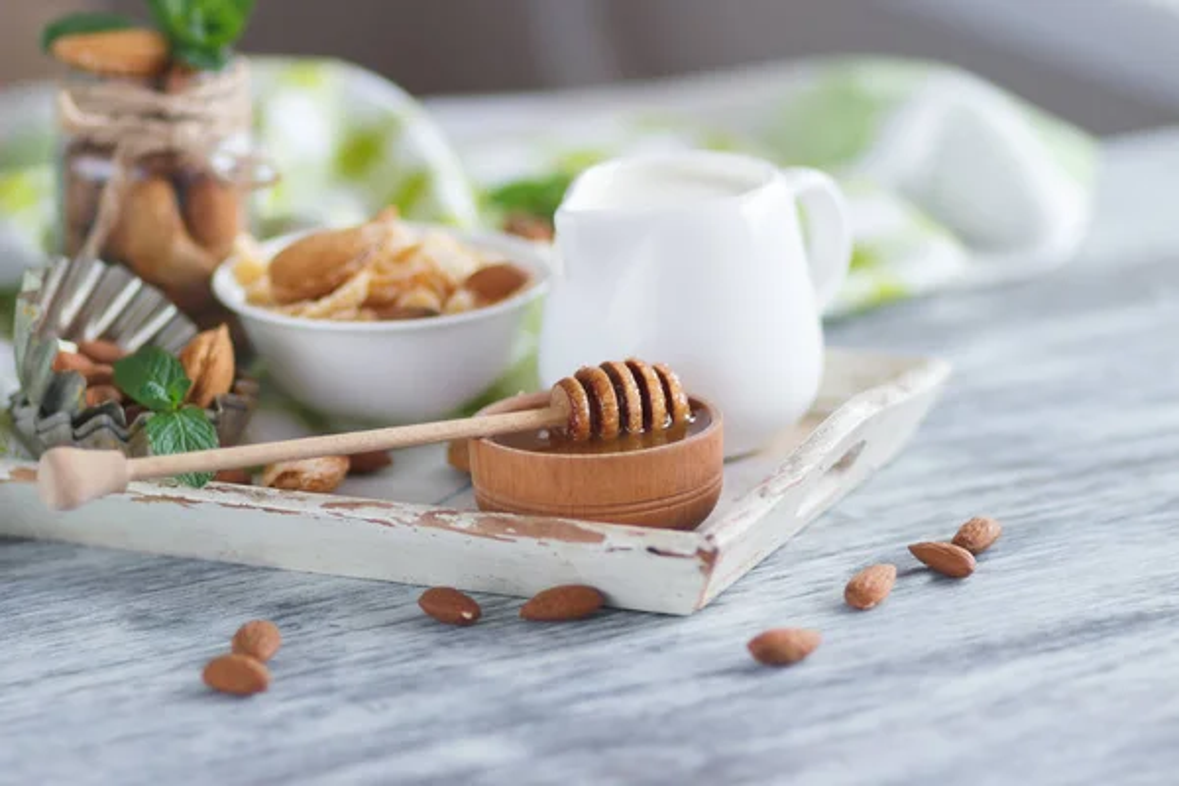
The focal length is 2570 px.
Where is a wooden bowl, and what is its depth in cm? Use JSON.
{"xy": [604, 478], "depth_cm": 63.3}
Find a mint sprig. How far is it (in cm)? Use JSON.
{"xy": [166, 405], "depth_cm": 68.5}
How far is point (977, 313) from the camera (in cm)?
90.5
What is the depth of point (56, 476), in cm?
60.6
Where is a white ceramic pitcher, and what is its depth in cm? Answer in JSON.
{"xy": [700, 281], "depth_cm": 68.4}
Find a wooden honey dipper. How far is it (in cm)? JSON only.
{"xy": [568, 407], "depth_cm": 64.2}
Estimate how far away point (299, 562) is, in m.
0.67
